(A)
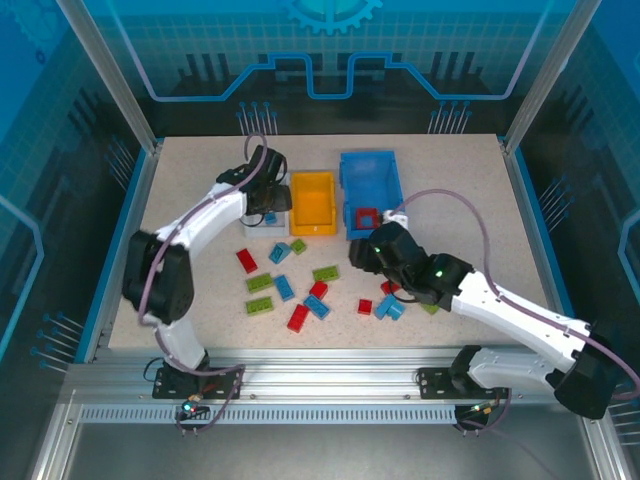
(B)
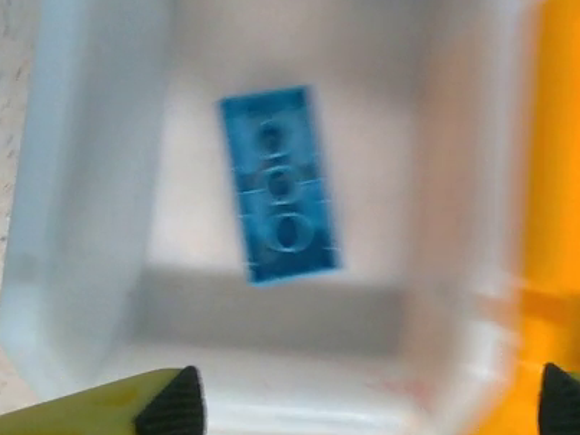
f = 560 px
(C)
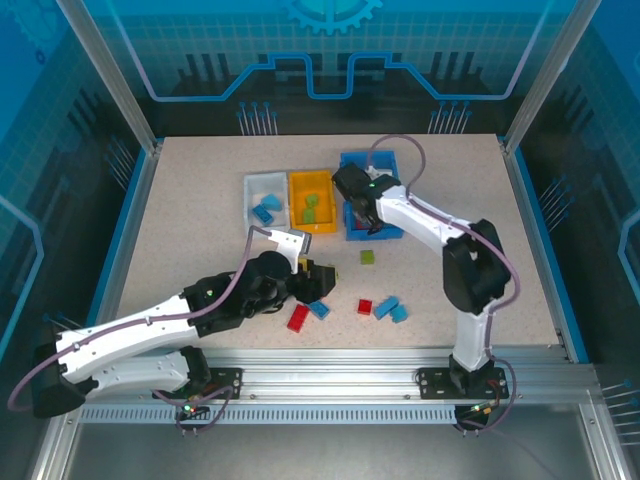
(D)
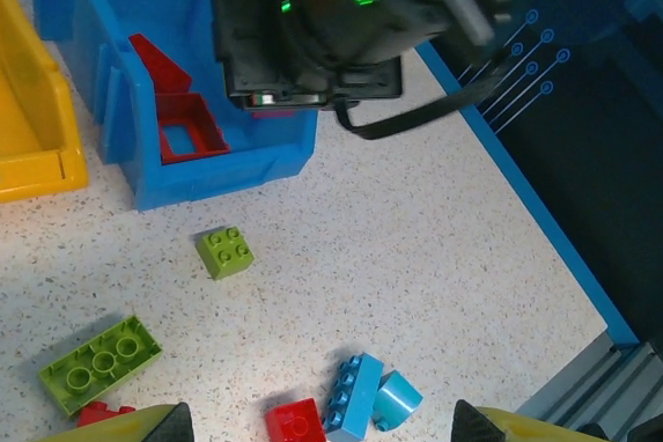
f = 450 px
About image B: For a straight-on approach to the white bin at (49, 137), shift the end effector eight centimetres to the left and two centimetres up.
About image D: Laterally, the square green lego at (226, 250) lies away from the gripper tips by eight centimetres to the left.
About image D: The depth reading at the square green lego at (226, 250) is thirty-five centimetres.
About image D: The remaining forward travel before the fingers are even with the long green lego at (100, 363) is fifteen centimetres.
